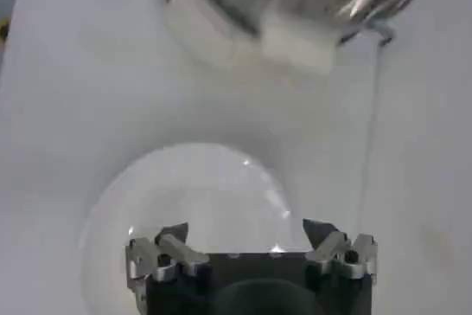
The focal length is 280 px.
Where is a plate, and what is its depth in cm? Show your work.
Position in the image: (190, 205)
Edges: (78, 254), (277, 184)
Size in the image = √((277 - 78)² + (254 - 184)²) = 211 px
Actual size ≈ 29.2 cm
Distance = focal length · actual size / size in the image = 280 · 29.2 / 211 = 38.7 cm
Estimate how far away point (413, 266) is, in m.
0.439
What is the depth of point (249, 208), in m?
0.447
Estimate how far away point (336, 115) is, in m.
0.524
